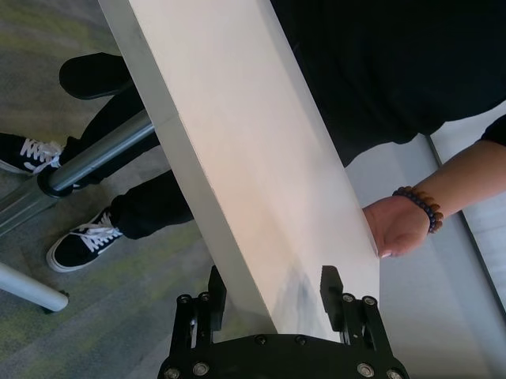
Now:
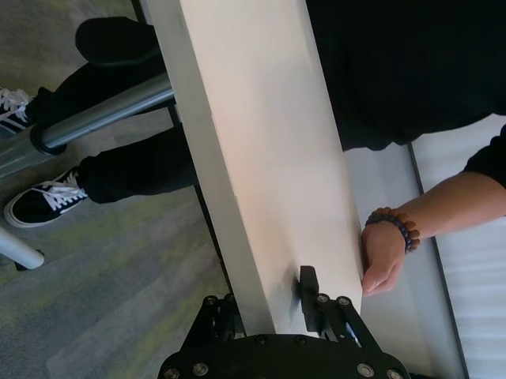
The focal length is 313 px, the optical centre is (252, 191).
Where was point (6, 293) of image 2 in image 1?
[55, 339]
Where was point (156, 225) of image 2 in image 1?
[187, 256]
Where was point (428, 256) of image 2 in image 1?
[468, 256]
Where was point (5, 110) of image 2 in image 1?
[41, 161]
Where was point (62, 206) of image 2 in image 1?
[99, 247]
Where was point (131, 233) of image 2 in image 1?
[164, 266]
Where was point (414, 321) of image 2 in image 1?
[464, 328]
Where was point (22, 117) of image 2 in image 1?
[57, 166]
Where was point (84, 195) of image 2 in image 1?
[119, 233]
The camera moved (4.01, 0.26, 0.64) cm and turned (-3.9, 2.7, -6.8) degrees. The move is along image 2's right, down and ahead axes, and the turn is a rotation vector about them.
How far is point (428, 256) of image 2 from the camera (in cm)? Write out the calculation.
Same point in image 1: (468, 256)
Lens distortion: small
With the camera's turn undone = (468, 256) rotated by (3.9, -2.7, 6.8) degrees = (437, 256)
Disparity in x = 437 − 428 = 9 px, too small to triangulate
Depth by eye ≈ 128.0 cm
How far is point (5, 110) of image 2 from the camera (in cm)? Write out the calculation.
Same point in image 1: (41, 161)
Lens distortion: small
With the camera's turn undone = (41, 161) rotated by (3.9, -2.7, 6.8) degrees = (23, 111)
Disparity in x = 23 − 5 = 18 px
Pixels from centre = 23 − 252 = -229 px
Depth = (focal length × move right − pixels from centre × move ahead) ÷ disparity = (313 × 4.01 − (-229) × 0.64) ÷ 18 = (1255.13 − (-146.56)) ÷ 18 = 1401.69 ÷ 18 = 77.9 cm
